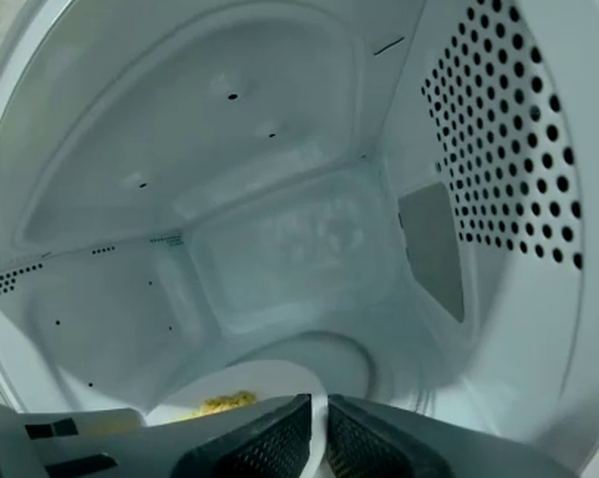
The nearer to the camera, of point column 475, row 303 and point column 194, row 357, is point column 475, row 303.
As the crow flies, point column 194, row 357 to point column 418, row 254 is 291 millimeters.
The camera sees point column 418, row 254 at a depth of 151 millimeters.
